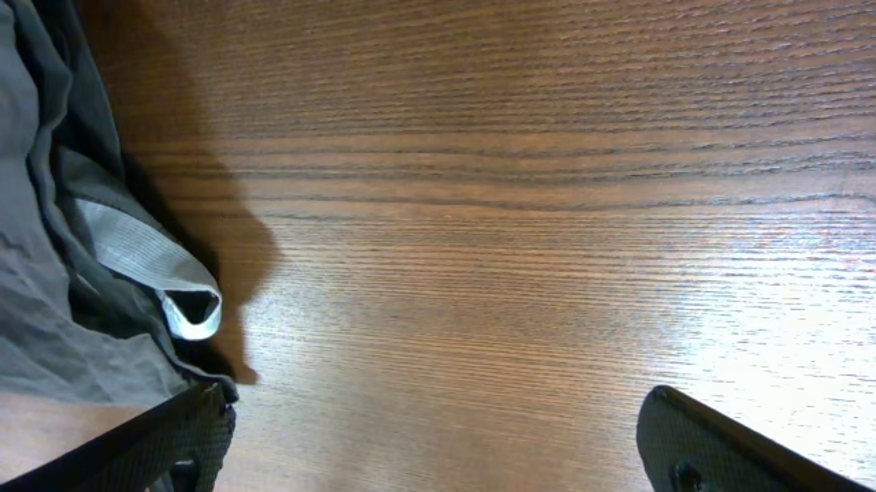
side shift to align with the grey cloth located at (x=86, y=346) (centimetres; use signs: + is left)	19.0
tool tip to the grey cloth located at (x=86, y=346) along axis (centimetres)	12.2
